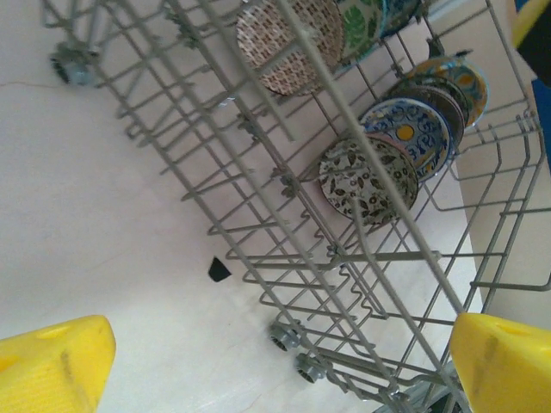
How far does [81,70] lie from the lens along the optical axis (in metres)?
0.275

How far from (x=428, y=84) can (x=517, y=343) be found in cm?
43.7

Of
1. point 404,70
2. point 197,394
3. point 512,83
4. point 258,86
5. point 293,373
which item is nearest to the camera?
point 258,86

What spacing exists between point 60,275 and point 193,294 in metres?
0.116

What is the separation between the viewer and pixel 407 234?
19.52 inches

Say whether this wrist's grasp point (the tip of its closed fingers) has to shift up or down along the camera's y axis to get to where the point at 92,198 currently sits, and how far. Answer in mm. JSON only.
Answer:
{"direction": "up", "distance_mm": 42}

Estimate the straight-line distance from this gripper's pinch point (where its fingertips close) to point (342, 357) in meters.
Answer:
0.233

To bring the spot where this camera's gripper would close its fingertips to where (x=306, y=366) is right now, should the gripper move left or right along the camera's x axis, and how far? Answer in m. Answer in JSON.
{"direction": "right", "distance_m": 0.032}

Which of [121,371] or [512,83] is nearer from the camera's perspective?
[121,371]

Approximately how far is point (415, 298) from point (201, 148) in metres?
0.402

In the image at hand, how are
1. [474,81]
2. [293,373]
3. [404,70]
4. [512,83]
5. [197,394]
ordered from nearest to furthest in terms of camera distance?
[197,394]
[293,373]
[474,81]
[404,70]
[512,83]

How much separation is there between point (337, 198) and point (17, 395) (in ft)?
1.310

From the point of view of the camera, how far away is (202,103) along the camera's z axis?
0.359 m

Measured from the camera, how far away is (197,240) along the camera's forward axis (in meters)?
0.345

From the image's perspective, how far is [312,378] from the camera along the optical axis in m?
0.365

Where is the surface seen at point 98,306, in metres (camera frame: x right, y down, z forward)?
(-0.152, 0.086, 0.287)

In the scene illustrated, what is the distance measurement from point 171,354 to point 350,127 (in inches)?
10.83

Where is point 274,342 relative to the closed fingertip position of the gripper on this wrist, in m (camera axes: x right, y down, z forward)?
(-0.004, 0.118, 0.283)

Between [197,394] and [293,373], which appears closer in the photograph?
[197,394]

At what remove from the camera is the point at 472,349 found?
8.4cm

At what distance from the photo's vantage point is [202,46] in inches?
13.37

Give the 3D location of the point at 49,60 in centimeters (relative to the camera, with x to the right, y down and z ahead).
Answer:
(-19.8, -12.7, 29.3)

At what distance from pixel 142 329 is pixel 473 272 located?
2.048ft

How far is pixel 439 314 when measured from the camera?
56.0 centimetres

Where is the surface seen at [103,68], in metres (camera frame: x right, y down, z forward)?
(-0.160, -0.128, 0.312)

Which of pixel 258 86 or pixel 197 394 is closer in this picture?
pixel 258 86

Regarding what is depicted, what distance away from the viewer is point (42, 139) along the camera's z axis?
0.923ft
